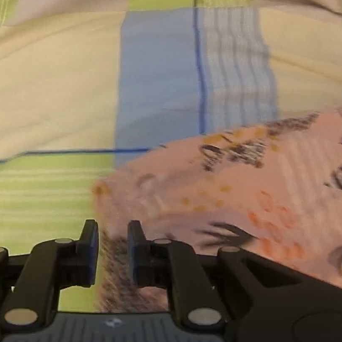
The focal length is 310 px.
Operator: Is the pink garment seen at (287, 203) more distant from the camera than 0.13 m? Return a boolean.
Robot: true
Operator: The plaid quilt seen at (44, 60) and the pink garment seen at (287, 203): distance (metres)? Number only.
Robot: 0.255
Operator: depth check: the plaid quilt seen at (44, 60) vs point (214, 202), which is farther
Robot: plaid quilt seen at (44, 60)
Operator: For point (249, 225) and point (108, 70), whose distance to the camera is larger?
Robot: point (108, 70)
Operator: Could you figure out which of point (105, 211) and point (263, 110) is farther away?
Robot: point (263, 110)
Operator: how far away is point (252, 181) from the camera in this shot
Report lengths in metres. Number only.
Robot: 0.242
Operator: the depth at point (245, 90) (metres)? Number only.
Robot: 0.271
